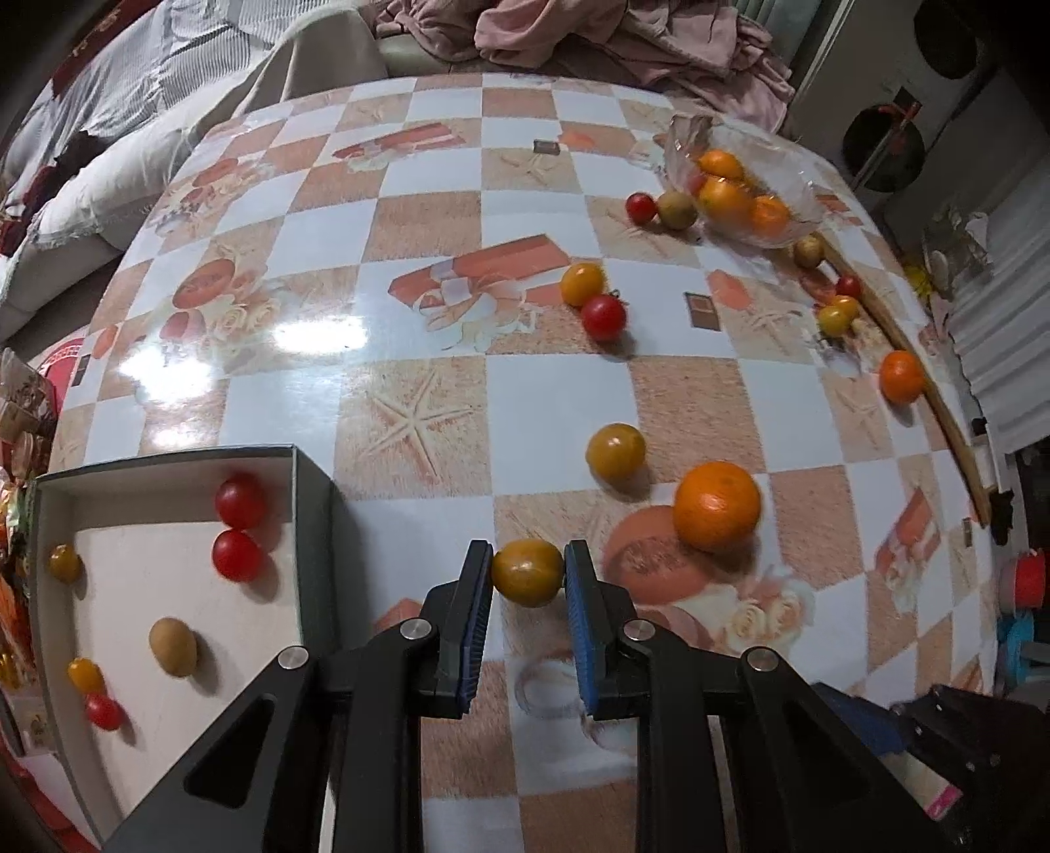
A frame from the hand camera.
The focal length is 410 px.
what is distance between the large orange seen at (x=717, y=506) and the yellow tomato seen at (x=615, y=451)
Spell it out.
four centimetres
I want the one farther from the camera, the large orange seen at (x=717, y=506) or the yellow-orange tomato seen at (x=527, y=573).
the large orange
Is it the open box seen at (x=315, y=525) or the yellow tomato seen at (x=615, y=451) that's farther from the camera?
the yellow tomato
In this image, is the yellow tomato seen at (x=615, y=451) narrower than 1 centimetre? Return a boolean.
false
